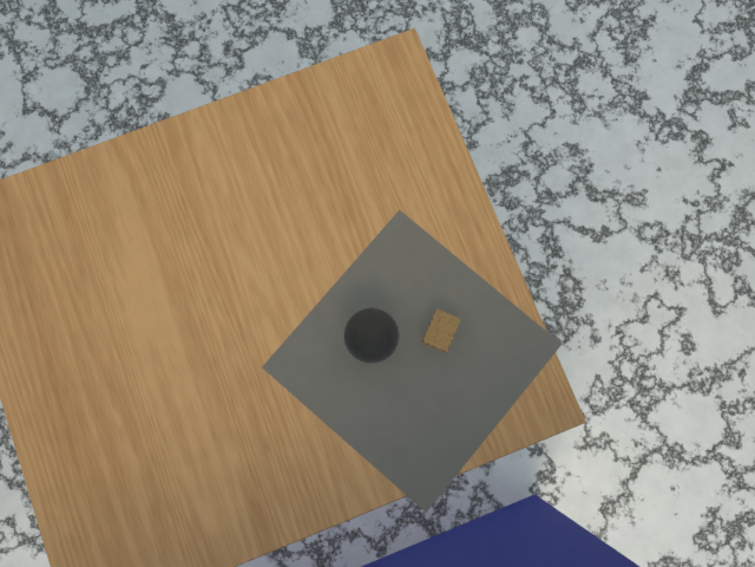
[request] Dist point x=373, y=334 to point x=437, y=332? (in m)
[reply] 0.110 m
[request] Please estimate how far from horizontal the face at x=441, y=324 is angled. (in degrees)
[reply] 0°
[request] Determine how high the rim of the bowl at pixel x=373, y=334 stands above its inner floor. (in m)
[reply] 0.046 m
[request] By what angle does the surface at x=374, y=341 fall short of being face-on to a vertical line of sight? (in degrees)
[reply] 0°
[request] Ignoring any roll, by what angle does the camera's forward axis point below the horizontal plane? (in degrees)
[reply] 81°
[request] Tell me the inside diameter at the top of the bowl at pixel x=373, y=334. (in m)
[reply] 0.089 m
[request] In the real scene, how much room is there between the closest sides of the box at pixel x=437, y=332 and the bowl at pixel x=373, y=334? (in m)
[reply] 0.044 m
